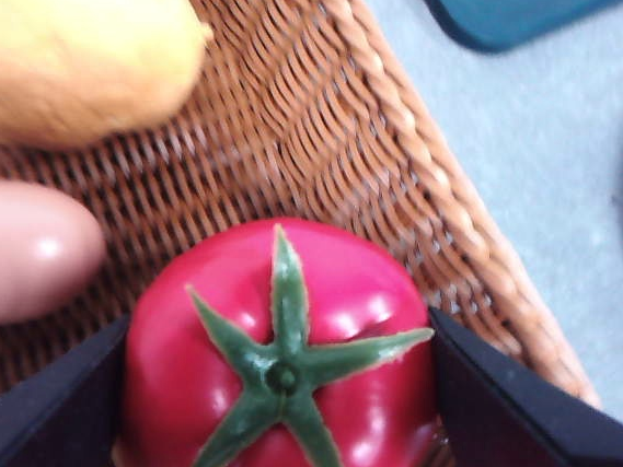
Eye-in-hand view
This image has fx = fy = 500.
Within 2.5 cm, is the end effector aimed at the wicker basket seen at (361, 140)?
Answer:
No.
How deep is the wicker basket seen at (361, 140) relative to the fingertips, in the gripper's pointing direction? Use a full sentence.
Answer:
The gripper's remaining advance to be level with the wicker basket seen at (361, 140) is 5.5 cm.
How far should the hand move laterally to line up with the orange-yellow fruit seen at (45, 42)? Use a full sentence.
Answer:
The lateral offset of the orange-yellow fruit seen at (45, 42) from the gripper fingertips is 6.8 cm left.
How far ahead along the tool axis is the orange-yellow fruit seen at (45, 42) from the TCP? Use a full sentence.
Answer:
The axial distance from the jaws to the orange-yellow fruit seen at (45, 42) is 4.5 cm.
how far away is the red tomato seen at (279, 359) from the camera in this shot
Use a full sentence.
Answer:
Looking through the camera, the red tomato seen at (279, 359) is about 10.6 cm away.
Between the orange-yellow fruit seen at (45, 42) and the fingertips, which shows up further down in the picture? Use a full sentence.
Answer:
In the picture, the fingertips appear further down.
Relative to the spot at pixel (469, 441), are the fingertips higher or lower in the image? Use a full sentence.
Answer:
The fingertips are higher in the image.
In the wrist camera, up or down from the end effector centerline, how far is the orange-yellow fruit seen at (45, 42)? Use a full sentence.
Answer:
For the arm to point straight at the orange-yellow fruit seen at (45, 42), its up/down shift in the gripper's own frame is 6.5 cm up.
